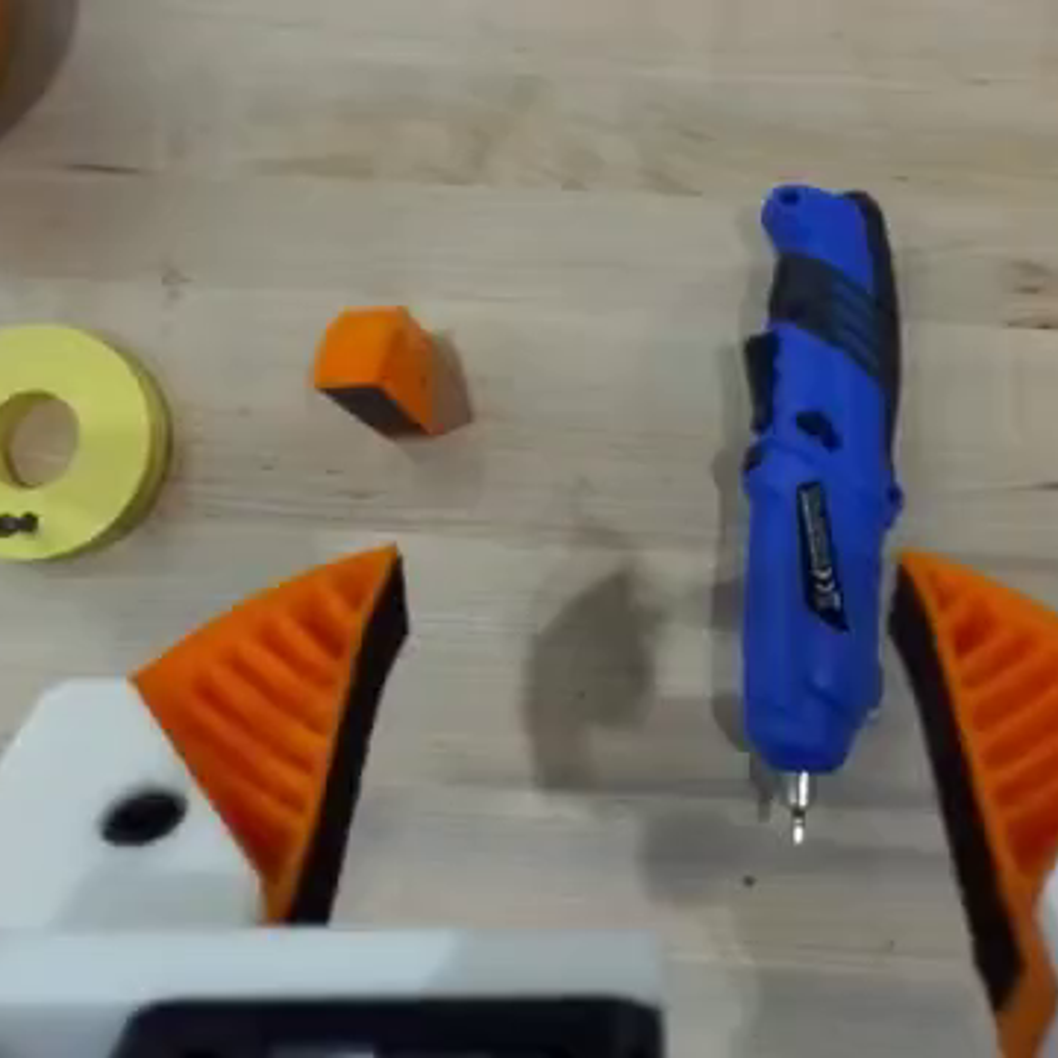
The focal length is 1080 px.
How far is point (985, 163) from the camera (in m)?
0.410
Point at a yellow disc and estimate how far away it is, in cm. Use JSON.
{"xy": [24, 365], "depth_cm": 39.6}
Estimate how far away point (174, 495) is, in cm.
40.5
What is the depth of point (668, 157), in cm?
41.4
